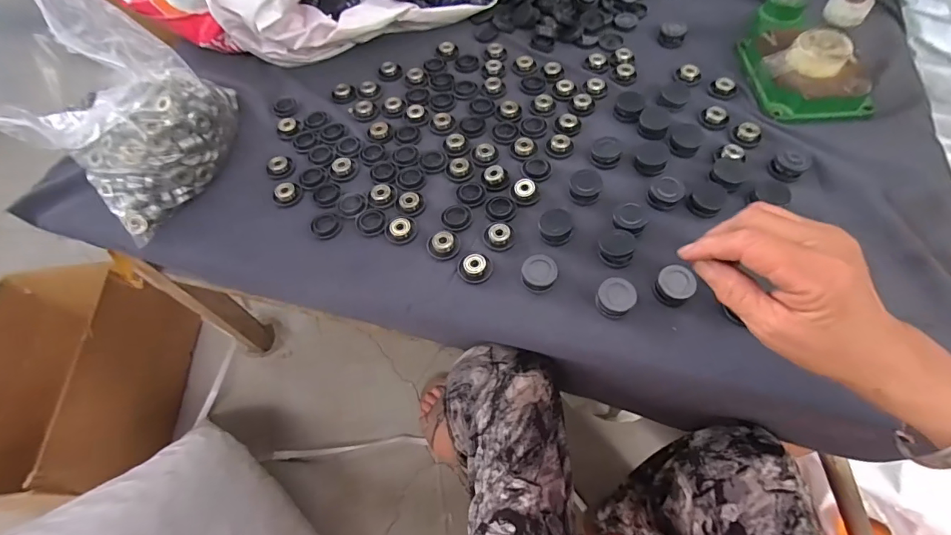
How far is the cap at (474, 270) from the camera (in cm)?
43.7
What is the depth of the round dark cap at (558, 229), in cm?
44.9
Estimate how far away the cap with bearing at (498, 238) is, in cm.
45.4
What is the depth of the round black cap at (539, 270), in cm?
42.7
